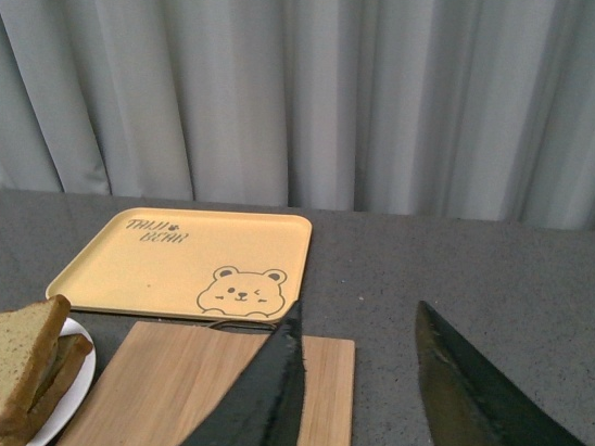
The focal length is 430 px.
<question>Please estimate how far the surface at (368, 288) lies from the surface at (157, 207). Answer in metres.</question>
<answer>Roughly 0.389 metres.</answer>
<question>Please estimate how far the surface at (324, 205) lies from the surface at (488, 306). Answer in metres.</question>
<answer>Roughly 0.314 metres.</answer>
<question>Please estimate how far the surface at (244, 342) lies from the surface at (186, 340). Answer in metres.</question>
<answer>Roughly 0.063 metres.</answer>
